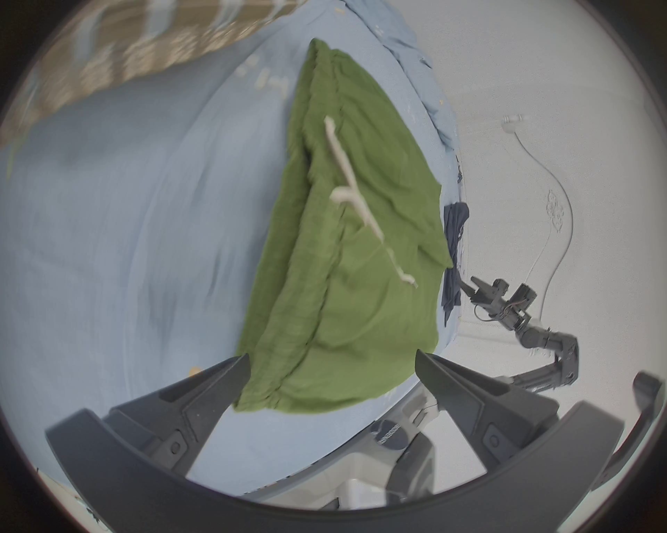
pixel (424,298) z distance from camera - 35.0 cm
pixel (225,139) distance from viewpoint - 9.2 cm
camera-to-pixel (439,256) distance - 36.1 cm
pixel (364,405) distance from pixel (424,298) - 23.8 cm
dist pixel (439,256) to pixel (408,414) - 38.8 cm
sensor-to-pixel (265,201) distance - 11.8 cm
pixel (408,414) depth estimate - 34.2 cm
